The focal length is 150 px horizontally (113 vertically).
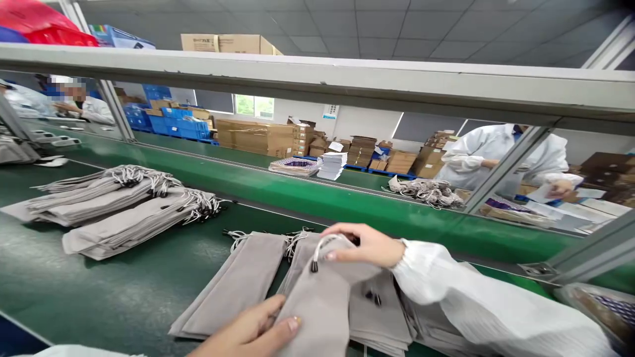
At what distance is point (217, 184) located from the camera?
646mm

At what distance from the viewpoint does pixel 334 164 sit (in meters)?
0.798

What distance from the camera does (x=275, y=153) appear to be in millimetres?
1345

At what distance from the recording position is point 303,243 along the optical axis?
1.086 ft

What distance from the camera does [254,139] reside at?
4.003 ft

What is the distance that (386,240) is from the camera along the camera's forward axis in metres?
0.212

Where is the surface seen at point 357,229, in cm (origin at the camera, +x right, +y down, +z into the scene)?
(5.3, 9.7, 22.9)

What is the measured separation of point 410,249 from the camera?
19.4 centimetres

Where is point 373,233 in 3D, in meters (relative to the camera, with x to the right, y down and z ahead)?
(0.074, 0.102, 0.221)

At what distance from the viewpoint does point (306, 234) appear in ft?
1.129

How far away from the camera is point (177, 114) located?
4.266 metres

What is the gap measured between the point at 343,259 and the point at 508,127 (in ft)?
4.077

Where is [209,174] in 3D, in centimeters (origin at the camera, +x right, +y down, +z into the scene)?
(-52.7, -3.4, 72.5)
